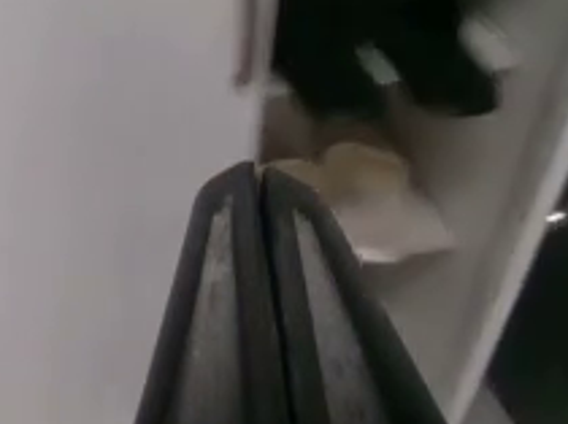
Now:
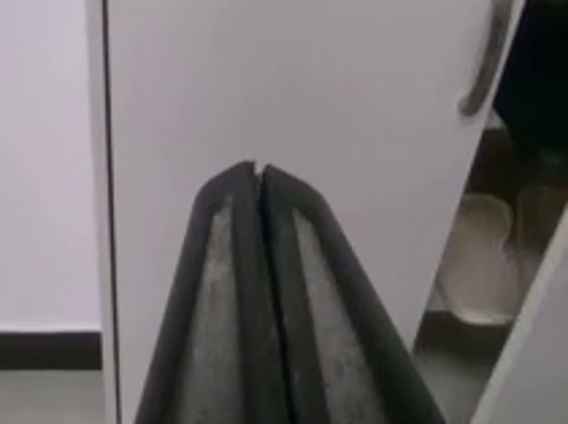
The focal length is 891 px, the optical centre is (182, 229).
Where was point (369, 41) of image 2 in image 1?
[131, 25]
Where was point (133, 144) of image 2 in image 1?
out of view
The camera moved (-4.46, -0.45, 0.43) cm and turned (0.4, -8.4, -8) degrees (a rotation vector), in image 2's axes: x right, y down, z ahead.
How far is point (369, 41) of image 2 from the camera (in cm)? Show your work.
Same point in image 1: (131, 25)
Lens distortion: small
Corrected for the turn = (131, 25) rotated by (-0.4, 8.4, 8) degrees = (290, 35)
Parallax in x = 290 - 369 = -79 px
Pixels from centre = 290 - 182 = 108 px
Depth = (focal length * move right - pixels from centre * move ahead) / parallax = (891 * (-4.46) - 108 * 0.43) / (-79) = (-3973.86 - 46.44) / (-79) = -4020.3 / (-79) = 50.9 cm
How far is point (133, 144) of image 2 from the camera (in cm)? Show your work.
Same point in image 1: out of view, so can't triangulate
Depth: about 53.9 cm
